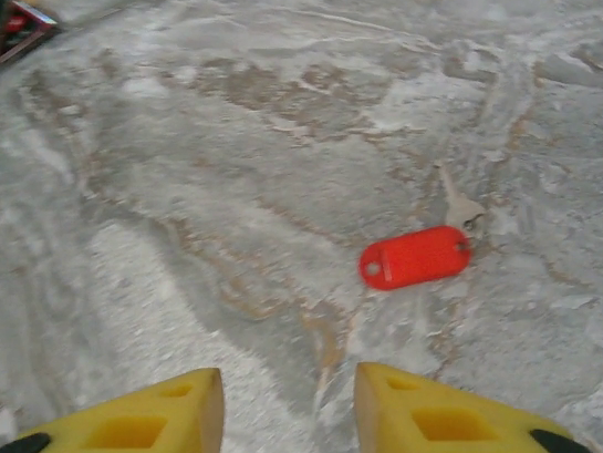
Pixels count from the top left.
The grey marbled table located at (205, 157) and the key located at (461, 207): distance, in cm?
14.1 cm or so.

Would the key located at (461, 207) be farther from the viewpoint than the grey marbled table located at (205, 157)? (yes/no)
no

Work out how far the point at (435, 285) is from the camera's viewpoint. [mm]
About 191 mm from the camera.

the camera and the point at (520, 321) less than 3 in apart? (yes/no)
no

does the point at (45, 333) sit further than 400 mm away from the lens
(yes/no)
no

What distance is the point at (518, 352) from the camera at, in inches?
Roughly 6.9 in from the viewpoint.

